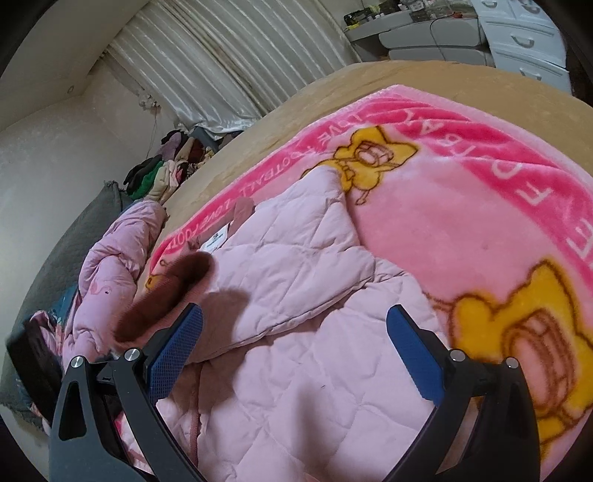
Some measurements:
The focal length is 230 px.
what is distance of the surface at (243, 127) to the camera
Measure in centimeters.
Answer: Around 219.6 cm.
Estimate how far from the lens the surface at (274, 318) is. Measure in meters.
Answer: Around 0.210 m.
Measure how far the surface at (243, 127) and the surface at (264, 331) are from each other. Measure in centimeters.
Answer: Somewhere around 245.5 cm.
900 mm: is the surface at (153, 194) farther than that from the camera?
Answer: Yes.
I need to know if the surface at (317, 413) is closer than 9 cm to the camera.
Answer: No.
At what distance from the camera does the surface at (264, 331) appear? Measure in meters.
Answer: Roughly 0.215 m.
